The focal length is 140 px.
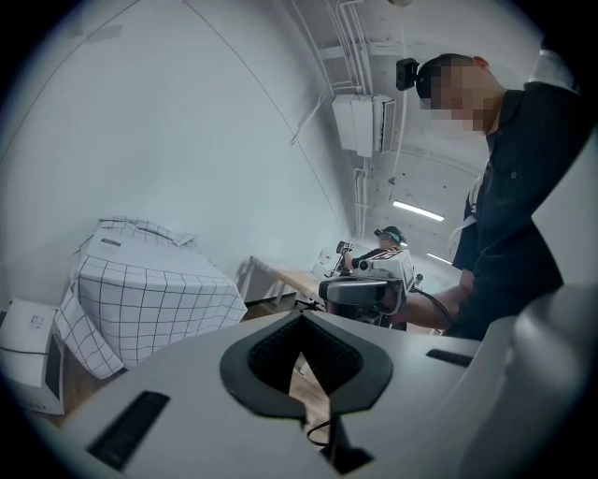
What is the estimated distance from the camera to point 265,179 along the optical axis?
4.381ft

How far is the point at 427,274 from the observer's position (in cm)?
477.3

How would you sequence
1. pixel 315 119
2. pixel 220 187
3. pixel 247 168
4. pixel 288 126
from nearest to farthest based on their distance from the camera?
pixel 220 187 → pixel 247 168 → pixel 288 126 → pixel 315 119

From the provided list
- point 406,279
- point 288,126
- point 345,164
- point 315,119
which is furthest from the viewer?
point 345,164

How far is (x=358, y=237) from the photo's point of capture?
242.48 inches

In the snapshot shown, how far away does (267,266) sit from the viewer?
1.321m

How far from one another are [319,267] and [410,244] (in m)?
4.695

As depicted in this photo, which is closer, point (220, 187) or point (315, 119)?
point (220, 187)

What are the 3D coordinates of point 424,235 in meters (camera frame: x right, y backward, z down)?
(5.373, -4.843, -0.280)

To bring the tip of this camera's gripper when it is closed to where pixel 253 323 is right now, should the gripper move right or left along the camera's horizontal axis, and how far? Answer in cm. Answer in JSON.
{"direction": "left", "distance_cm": 3.9}

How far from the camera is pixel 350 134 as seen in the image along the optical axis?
5.688 ft

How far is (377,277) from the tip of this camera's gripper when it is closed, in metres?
0.168

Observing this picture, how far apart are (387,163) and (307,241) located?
2683mm

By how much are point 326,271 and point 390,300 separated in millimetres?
3314

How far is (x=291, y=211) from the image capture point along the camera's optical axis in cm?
190.0

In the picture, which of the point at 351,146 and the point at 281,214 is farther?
the point at 351,146

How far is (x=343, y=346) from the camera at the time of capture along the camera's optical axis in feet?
0.205

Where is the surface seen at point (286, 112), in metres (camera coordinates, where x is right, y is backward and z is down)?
(-0.130, -1.154, -1.339)

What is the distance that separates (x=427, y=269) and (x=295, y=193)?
262.43 inches

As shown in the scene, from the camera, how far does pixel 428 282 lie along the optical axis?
15.279 ft

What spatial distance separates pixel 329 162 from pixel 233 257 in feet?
7.263

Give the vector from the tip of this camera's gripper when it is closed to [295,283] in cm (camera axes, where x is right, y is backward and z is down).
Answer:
(-3.5, -106.3, 29.9)

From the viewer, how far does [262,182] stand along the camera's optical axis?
4.307 feet

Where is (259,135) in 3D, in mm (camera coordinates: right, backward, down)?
(-354, -1060, -955)

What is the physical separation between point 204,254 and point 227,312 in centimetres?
64.8

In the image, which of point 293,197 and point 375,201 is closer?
point 293,197

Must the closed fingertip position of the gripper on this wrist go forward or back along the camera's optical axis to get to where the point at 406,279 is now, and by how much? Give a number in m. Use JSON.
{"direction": "forward", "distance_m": 0.096}
